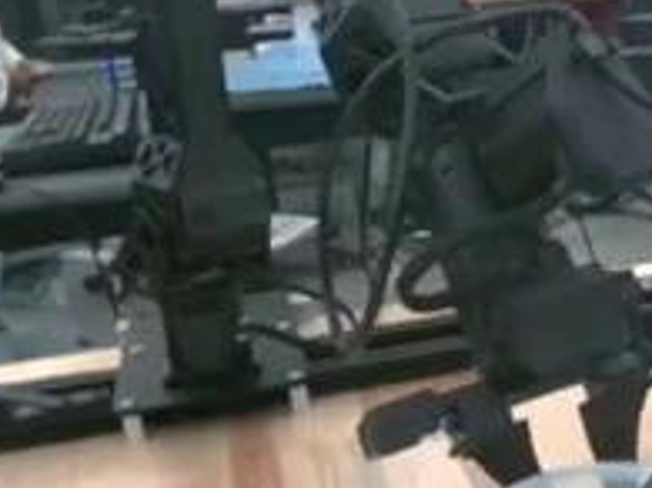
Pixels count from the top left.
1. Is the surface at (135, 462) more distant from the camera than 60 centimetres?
Yes
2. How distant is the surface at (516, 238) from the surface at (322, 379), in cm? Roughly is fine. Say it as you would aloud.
Twenty-nine centimetres
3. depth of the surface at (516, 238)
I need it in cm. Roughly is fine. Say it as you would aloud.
Fifty-two centimetres
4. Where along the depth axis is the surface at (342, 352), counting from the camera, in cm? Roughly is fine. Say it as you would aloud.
Eighty centimetres
